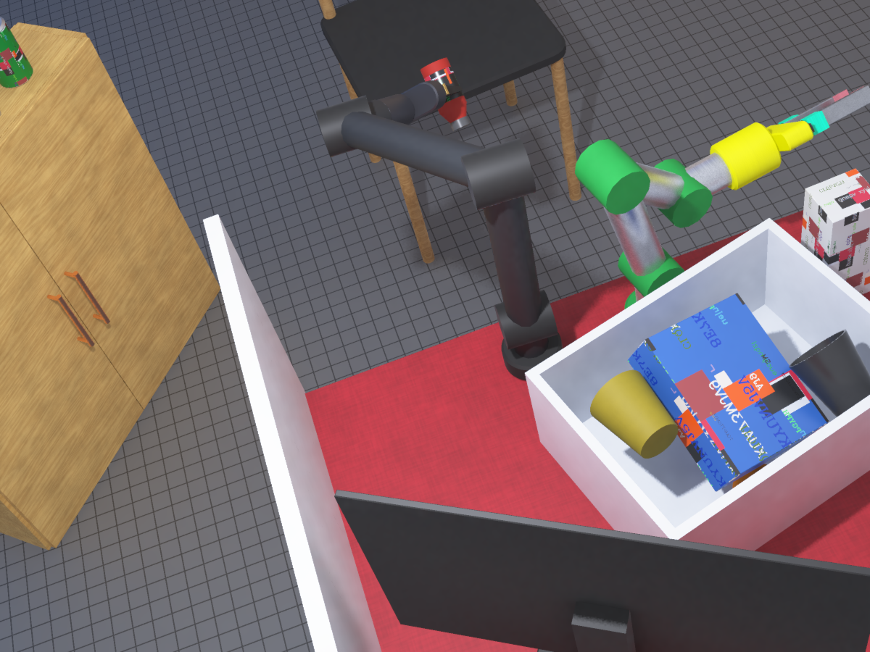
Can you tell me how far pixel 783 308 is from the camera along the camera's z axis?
5.583 ft

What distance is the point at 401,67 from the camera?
2.561 m

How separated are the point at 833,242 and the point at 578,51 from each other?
1.687 metres

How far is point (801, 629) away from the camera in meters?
1.156

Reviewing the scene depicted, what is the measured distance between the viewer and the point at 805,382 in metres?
1.510

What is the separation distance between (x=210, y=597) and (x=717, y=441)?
1298mm

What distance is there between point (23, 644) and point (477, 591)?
148.0 centimetres

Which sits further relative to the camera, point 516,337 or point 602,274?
point 602,274

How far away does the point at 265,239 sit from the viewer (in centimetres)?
297.6

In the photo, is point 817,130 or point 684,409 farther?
point 817,130

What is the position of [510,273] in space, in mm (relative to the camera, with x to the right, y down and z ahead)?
(97, -68, 1555)

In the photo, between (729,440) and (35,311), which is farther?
(35,311)

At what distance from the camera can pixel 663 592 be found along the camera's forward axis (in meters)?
1.168

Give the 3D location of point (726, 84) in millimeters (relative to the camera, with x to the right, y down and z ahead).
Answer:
(723, -599, 2999)

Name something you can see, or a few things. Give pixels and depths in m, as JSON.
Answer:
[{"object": "bottle", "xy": [453, 101], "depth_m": 1.867}, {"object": "cup", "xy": [834, 372], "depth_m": 1.478}]

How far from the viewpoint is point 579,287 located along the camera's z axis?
2705 millimetres

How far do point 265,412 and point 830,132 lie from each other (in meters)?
1.967

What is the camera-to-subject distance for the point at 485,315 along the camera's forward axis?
270.7cm
